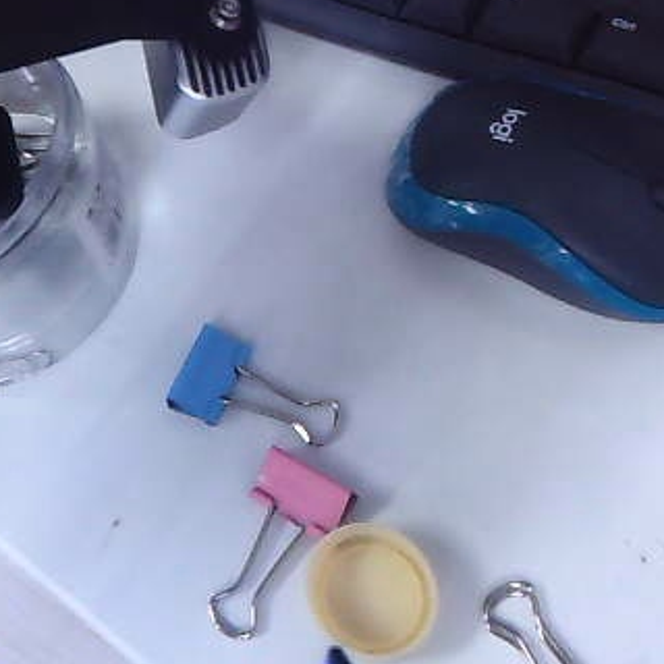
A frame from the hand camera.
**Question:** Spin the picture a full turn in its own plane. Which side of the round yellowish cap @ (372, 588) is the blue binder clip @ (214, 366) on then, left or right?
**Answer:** Left.

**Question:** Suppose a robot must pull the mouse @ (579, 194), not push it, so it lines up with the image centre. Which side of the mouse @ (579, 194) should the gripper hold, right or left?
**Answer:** Left.

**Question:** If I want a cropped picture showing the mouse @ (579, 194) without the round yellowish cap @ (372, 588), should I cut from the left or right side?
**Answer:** Left.

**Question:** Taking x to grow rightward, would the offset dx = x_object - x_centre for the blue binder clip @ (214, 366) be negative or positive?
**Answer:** Negative.

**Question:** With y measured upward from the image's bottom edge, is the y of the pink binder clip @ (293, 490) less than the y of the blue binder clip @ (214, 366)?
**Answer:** Yes.

